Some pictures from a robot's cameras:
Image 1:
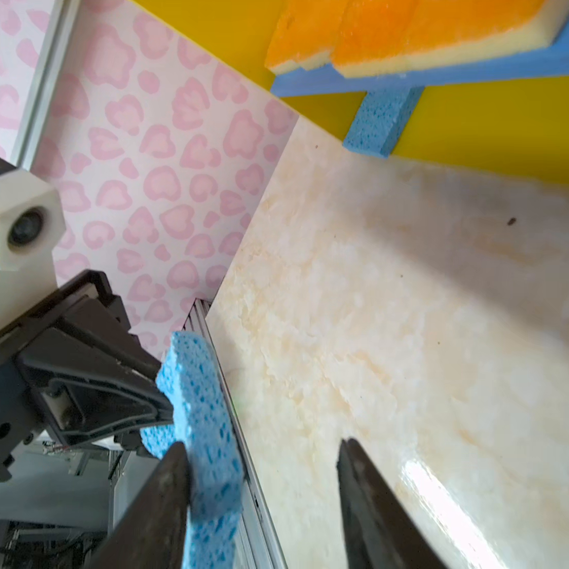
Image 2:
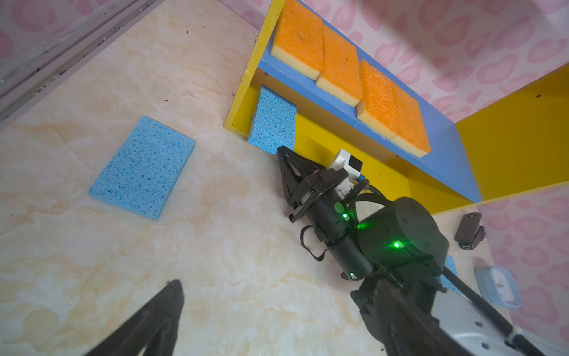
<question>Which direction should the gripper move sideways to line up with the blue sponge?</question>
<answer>left</answer>
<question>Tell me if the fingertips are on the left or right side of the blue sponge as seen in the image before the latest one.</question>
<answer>left</answer>
